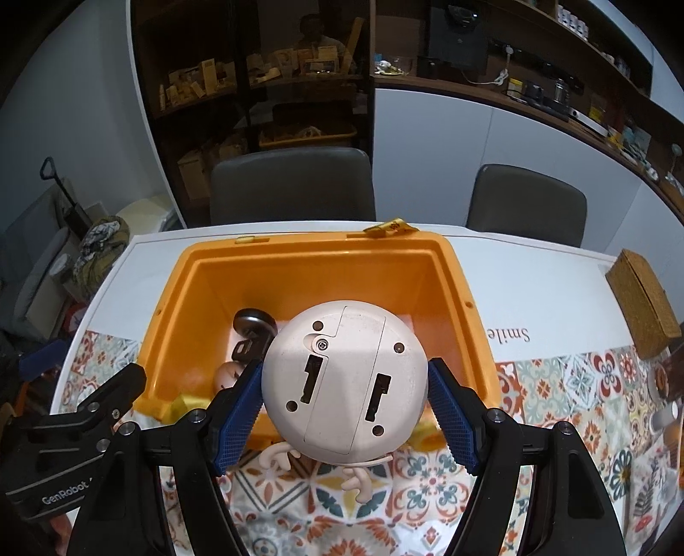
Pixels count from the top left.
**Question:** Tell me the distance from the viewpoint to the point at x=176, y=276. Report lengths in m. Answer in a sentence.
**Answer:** Relative to the camera, the point at x=176, y=276 sits at a depth of 0.236 meters.

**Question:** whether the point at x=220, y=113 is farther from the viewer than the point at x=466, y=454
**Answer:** yes

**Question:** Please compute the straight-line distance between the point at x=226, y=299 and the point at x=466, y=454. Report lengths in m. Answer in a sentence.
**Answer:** In the real scene, the point at x=226, y=299 and the point at x=466, y=454 are separated by 0.314 meters, point to point.

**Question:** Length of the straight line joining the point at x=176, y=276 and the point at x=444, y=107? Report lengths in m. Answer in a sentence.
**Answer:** The vector from the point at x=176, y=276 to the point at x=444, y=107 has a length of 0.827 meters.

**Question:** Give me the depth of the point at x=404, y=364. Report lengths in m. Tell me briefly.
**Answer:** The point at x=404, y=364 is at a depth of 0.102 meters.

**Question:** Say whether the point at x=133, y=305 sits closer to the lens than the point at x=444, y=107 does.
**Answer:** yes

